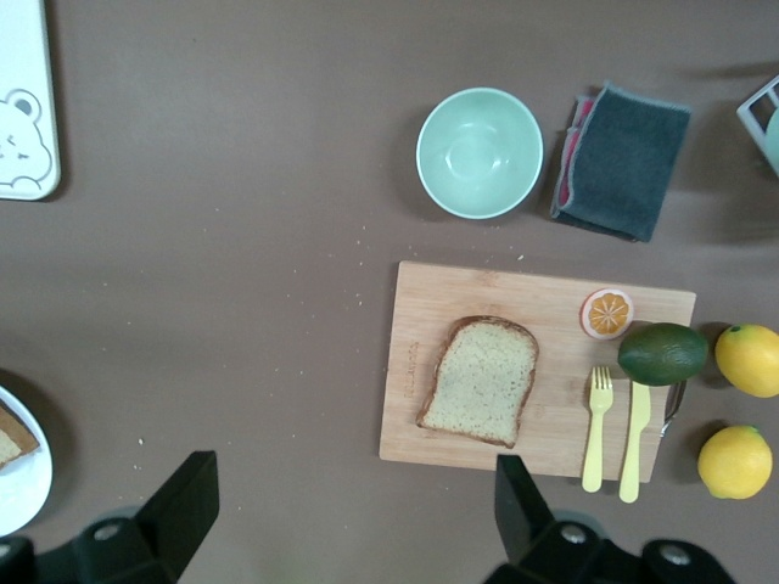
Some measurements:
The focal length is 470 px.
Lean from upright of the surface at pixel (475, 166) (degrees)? 85
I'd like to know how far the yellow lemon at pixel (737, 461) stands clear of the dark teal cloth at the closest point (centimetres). 23.9
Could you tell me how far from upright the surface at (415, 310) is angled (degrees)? 89
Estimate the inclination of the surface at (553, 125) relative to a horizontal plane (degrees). 0
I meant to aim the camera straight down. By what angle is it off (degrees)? 13
